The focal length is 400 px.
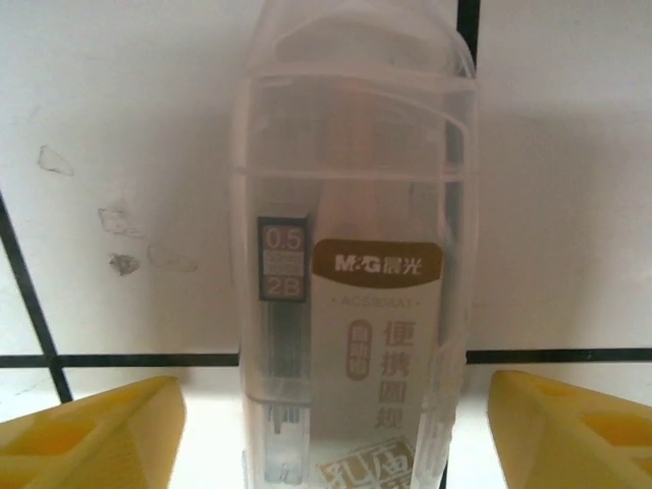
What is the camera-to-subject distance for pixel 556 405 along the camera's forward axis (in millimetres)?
73

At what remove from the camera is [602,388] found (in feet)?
0.33

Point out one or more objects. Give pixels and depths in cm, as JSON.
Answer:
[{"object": "case", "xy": [351, 256], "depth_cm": 7.3}]

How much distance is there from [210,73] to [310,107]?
0.073 ft

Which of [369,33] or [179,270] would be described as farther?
[179,270]

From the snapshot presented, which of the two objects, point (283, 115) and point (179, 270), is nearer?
point (283, 115)

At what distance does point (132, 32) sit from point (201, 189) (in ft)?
0.10

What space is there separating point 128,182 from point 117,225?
0.01 m

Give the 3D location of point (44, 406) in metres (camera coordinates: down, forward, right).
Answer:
(0.045, 0.113, -0.080)

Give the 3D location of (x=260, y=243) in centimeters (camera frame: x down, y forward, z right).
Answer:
(-0.1, 7.8, -1.3)

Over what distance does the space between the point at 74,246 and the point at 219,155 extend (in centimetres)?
4.2

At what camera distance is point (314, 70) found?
0.07 meters

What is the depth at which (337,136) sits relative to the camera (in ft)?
0.23

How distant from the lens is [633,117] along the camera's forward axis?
0.08 meters

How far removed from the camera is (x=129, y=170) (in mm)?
86

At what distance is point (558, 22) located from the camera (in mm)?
71

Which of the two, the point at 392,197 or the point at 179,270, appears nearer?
the point at 392,197

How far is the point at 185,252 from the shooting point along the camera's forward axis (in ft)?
0.30
